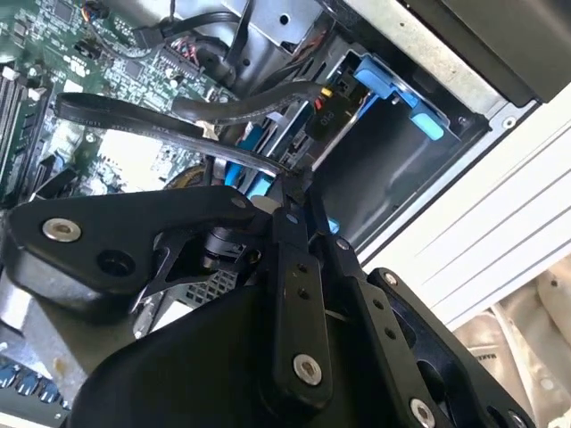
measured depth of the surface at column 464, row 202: 35.7 centimeters
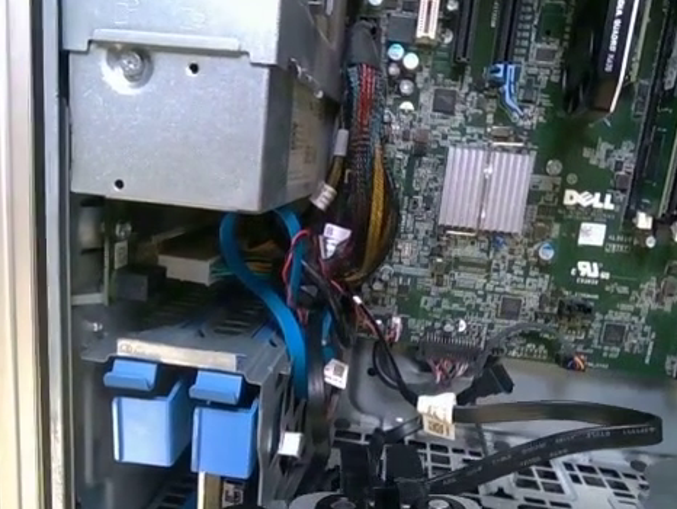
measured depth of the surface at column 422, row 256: 31.8 centimeters
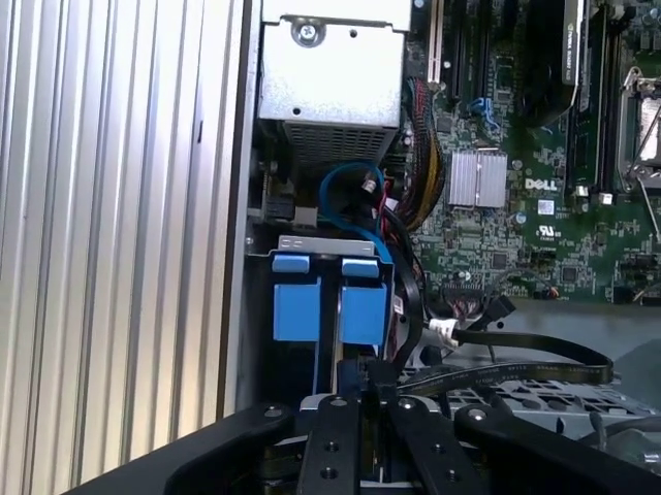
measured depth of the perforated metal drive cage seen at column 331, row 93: 17.8 centimeters
